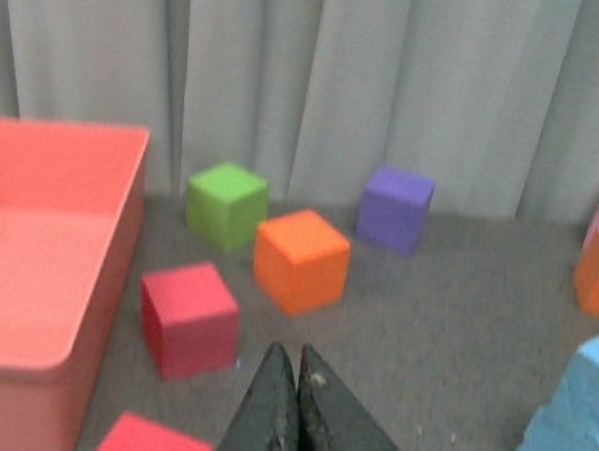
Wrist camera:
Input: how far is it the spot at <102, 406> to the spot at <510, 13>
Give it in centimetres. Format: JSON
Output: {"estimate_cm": 52.0}
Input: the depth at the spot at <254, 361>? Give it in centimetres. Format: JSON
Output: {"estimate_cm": 49.5}
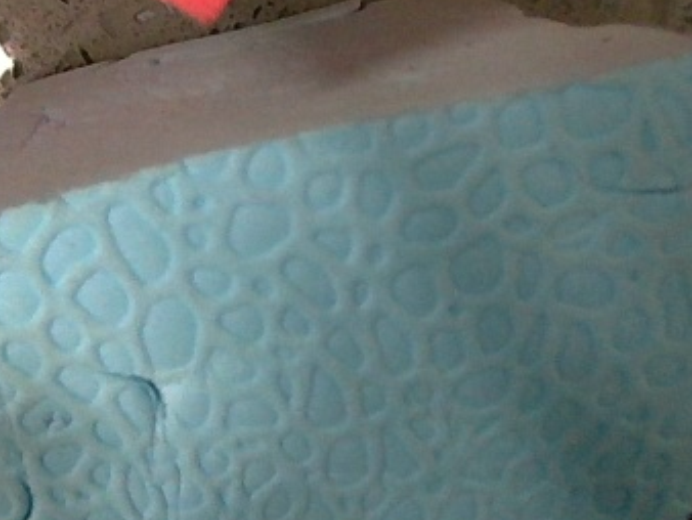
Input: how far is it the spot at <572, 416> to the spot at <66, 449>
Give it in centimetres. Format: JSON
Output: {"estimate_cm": 3.9}
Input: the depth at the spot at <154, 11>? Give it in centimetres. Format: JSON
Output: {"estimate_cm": 10.7}
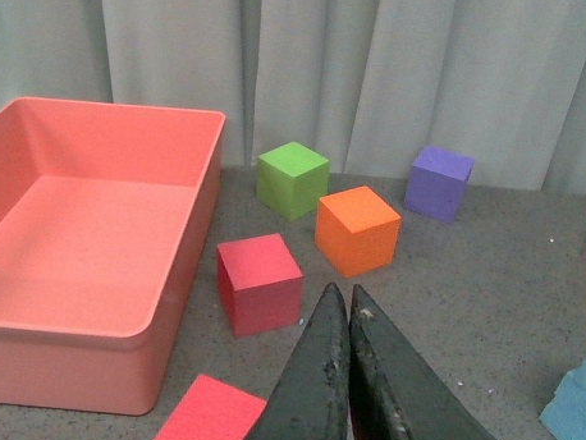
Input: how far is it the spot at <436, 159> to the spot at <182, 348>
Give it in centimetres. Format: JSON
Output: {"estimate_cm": 36.7}
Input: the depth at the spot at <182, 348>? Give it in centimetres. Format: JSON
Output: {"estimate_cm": 43.4}
